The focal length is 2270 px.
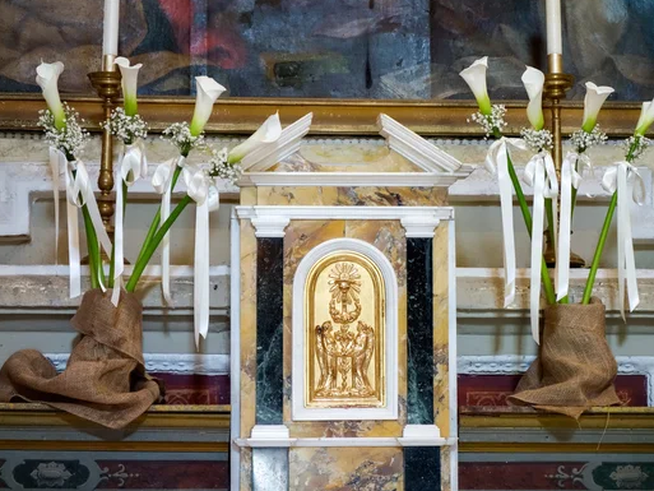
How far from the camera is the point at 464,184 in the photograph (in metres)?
8.57

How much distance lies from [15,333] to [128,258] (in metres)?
1.13

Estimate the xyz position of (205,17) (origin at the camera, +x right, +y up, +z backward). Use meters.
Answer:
(-0.47, 0.89, -8.83)

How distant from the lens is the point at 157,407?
21.8ft

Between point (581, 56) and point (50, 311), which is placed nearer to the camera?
point (50, 311)

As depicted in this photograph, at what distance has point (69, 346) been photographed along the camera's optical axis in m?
7.38

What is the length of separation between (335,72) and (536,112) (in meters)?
1.74

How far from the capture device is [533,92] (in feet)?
23.4

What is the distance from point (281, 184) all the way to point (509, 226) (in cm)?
81

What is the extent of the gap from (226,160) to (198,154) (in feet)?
5.85

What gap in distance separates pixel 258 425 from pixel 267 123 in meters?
0.89

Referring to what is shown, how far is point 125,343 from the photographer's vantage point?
6791mm

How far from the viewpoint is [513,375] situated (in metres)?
7.43

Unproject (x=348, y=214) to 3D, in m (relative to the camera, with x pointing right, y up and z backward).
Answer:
(0.06, 0.09, -6.73)

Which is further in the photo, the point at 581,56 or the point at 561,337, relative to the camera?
the point at 581,56

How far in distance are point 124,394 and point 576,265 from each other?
188 centimetres

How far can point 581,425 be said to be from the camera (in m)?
6.73

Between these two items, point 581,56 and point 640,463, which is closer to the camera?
point 640,463

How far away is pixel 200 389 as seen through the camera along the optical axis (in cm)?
739

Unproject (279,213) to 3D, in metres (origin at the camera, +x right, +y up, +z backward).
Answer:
(-0.14, 0.09, -6.71)

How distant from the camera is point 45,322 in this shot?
734 centimetres
